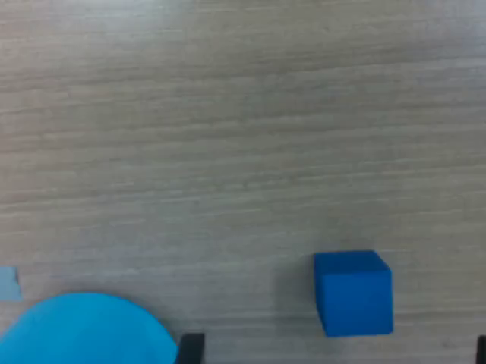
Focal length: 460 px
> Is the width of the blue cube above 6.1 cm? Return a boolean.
false
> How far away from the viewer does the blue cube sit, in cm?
17.3 cm
